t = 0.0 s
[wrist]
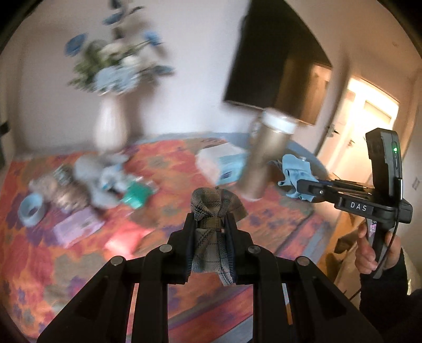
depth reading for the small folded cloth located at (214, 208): 11.4 cm.
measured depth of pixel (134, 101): 41.3 cm.
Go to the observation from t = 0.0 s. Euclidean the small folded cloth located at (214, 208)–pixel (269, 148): 21.5 cm.
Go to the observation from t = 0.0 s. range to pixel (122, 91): 27.6 cm.
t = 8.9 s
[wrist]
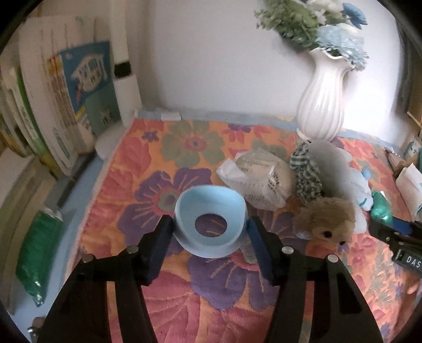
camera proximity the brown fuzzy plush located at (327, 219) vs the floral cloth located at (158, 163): The brown fuzzy plush.
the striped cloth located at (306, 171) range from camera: 12.0 cm.
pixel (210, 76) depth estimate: 28.2 cm.
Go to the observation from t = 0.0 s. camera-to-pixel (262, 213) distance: 32.3 cm.
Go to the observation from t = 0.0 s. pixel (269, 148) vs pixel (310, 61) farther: Pixel (310, 61).
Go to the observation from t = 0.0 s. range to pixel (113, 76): 23.8 cm.
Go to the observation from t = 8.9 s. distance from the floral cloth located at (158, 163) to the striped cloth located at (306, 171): 17.0 cm.
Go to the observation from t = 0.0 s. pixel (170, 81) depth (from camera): 43.6 cm.
